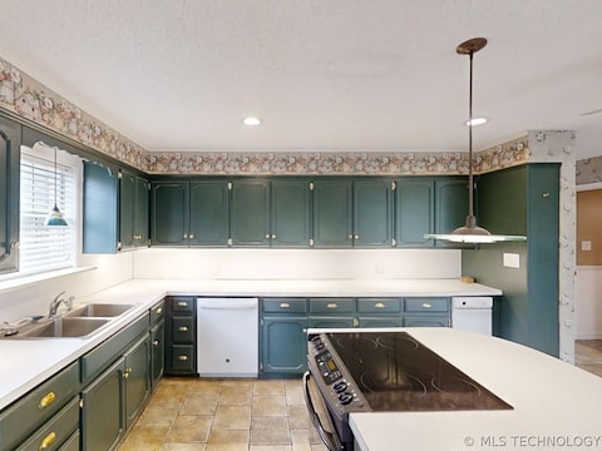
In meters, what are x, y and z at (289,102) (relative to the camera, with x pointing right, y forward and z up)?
(-0.10, 2.32, 0.86)

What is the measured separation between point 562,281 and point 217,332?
3.20m

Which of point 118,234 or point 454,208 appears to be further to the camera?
point 454,208

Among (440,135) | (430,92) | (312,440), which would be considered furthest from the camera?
(440,135)

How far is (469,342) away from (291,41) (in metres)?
1.91

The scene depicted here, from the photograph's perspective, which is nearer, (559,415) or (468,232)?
(559,415)

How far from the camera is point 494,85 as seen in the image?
220cm

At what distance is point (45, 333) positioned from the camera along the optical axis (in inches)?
78.9

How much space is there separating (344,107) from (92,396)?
2450 mm

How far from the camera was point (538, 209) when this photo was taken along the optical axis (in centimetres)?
322

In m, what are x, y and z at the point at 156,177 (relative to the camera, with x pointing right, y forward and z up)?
(-1.64, 3.58, 0.54)

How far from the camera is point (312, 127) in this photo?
2.92m

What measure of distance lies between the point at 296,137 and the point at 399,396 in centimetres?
245

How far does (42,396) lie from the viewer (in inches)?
52.8

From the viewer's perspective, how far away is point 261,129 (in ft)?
9.67

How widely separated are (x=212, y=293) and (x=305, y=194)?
4.82ft

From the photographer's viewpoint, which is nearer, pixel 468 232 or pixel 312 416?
pixel 312 416

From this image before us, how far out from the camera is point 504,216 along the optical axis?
3522mm

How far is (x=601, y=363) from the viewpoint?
417cm

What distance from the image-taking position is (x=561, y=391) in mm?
1455

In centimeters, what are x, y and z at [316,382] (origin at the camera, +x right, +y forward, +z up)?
(6, 155, -73)

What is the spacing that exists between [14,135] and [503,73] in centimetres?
268

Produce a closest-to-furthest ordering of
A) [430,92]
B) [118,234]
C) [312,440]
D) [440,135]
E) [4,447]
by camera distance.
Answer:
1. [4,447]
2. [312,440]
3. [430,92]
4. [118,234]
5. [440,135]
